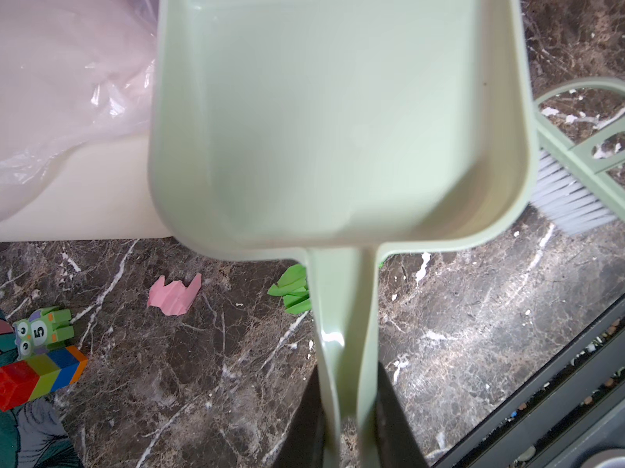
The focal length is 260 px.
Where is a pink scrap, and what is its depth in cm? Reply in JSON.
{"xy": [172, 298], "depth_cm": 31.7}
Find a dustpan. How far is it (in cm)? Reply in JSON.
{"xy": [344, 145], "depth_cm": 10.4}
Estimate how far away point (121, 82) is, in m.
0.167
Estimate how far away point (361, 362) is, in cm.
7.3
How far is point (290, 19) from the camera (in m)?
0.108
